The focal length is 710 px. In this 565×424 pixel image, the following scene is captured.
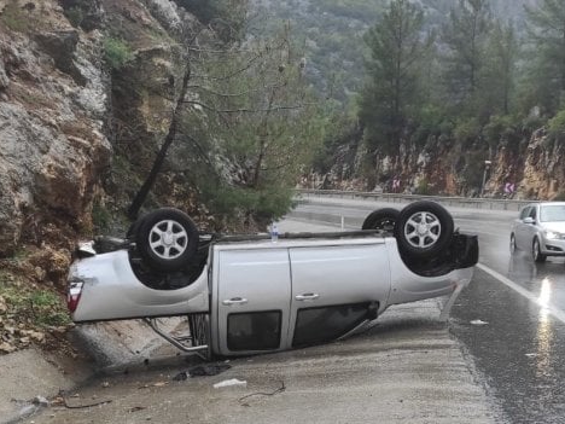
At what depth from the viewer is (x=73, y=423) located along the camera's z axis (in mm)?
6365

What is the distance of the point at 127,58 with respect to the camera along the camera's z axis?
17762 millimetres

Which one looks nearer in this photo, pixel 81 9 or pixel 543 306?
pixel 543 306

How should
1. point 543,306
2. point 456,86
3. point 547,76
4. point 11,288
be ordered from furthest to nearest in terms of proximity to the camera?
point 456,86 > point 547,76 > point 543,306 > point 11,288

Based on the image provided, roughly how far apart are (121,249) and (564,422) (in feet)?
16.3

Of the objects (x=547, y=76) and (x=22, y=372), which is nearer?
(x=22, y=372)

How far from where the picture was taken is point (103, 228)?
45.3 feet

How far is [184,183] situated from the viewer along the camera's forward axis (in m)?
18.4

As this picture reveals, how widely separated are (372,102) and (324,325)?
2882 inches

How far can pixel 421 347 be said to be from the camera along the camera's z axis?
815cm

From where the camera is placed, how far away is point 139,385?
7.79 meters

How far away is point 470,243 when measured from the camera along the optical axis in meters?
9.33

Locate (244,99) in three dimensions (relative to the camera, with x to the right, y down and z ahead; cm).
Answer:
(-97, -285, 1810)

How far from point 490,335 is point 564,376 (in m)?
1.98

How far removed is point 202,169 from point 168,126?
4.80 ft

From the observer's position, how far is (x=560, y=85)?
2560 inches

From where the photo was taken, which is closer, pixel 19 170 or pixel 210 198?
pixel 19 170

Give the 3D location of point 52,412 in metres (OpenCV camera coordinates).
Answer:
(-2.23, 1.95, 6.84)

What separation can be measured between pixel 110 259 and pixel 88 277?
359 millimetres

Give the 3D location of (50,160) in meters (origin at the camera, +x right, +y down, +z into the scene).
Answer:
(-3.79, -0.85, 11.49)

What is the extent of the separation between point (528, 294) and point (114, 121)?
9.80 meters

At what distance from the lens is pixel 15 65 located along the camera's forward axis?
43.5 ft

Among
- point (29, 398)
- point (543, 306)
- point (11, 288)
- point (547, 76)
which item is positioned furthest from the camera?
point (547, 76)
